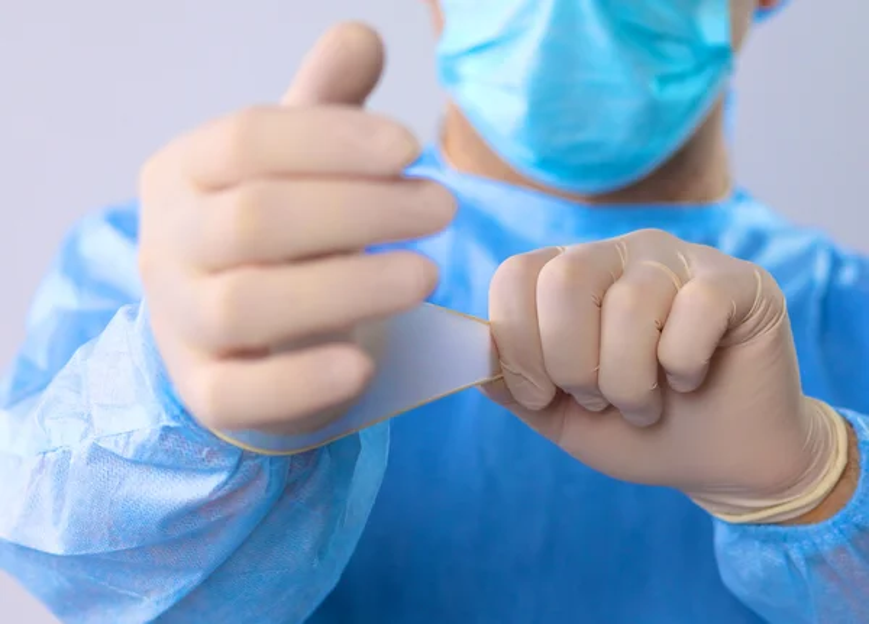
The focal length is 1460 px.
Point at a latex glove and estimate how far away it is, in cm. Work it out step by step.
Location: (286, 245)
Opposite edges: (216, 427), (364, 28)
Size in pixels = sqrt((364 - 216)**2 + (427 - 28)**2) = 426 px
Real size ~ 13.5 cm
Distance = focal length * real size / size in pixels = 1460 * 13.5 / 426 = 46.3 cm
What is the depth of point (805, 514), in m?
0.614
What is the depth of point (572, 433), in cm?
60.0
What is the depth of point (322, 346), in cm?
47.2
